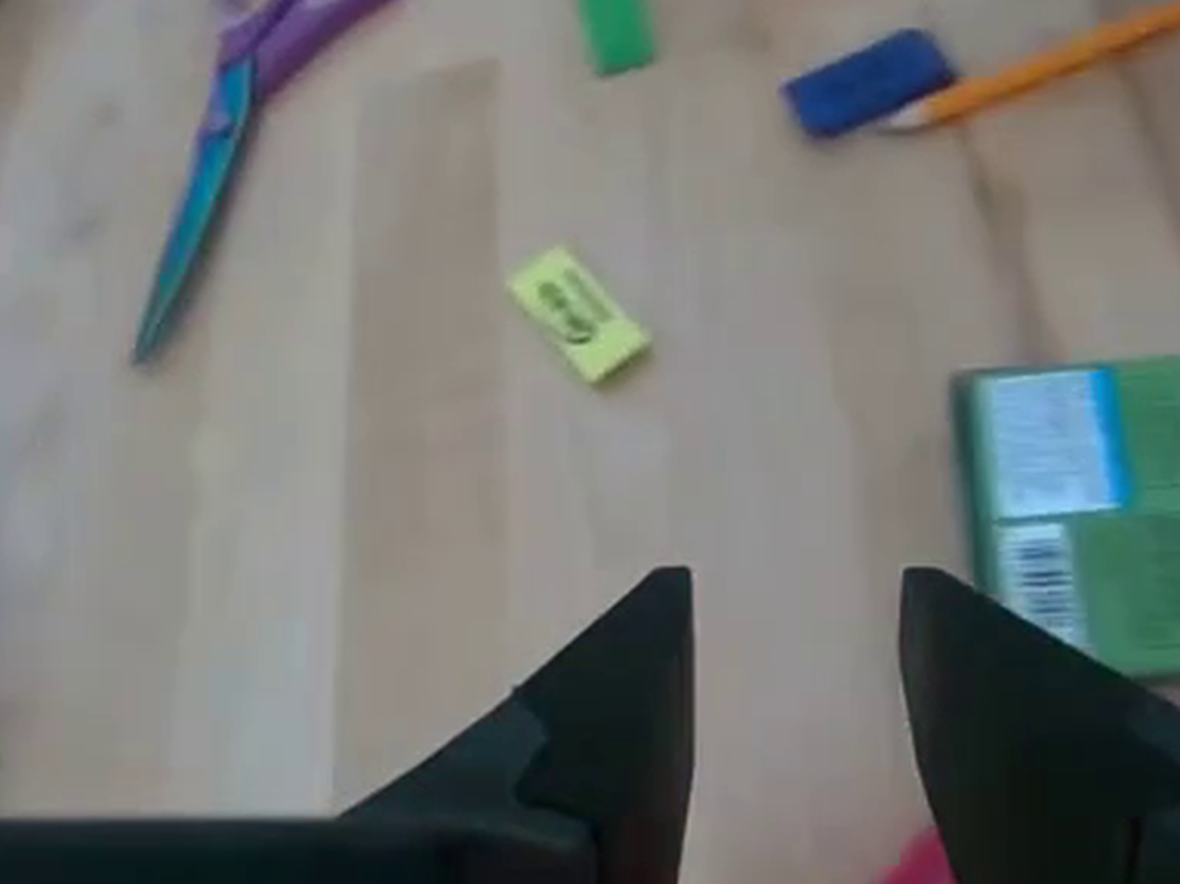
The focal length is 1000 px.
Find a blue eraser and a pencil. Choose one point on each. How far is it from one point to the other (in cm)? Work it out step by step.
Blue eraser: at (858, 90), depth ≈ 29.3 cm
Pencil: at (1104, 44), depth ≈ 28.7 cm
Difference in the image plane ≈ 7.1 cm
Depth difference = 29.3 - 28.7 = 0.6 cm
Total distance = √(difference in the image plane² + depth difference²) = √(7.1² + 0.6²) = 7.1 cm
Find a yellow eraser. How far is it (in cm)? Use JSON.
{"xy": [596, 337], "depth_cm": 27.5}
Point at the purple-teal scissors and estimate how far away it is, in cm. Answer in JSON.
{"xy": [309, 13], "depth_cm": 34.8}
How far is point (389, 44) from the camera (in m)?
0.346
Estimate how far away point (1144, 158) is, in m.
0.273
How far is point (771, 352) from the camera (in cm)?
27.0
